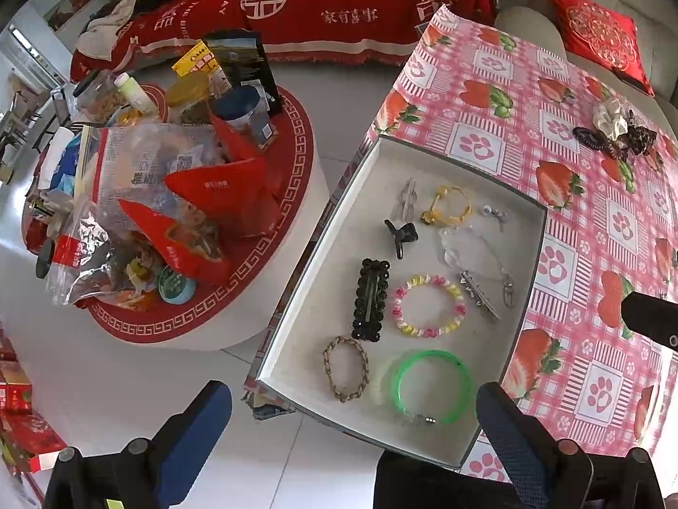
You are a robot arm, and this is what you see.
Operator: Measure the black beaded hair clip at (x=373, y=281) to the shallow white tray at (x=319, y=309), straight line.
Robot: Approximately 5.9 cm.
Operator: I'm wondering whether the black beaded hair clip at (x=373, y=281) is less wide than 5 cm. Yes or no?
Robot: Yes.
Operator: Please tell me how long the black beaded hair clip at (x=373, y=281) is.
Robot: Approximately 7.8 cm.
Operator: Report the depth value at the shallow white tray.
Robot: Approximately 29.0 cm.
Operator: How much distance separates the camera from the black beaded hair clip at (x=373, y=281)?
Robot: Approximately 28.3 cm.
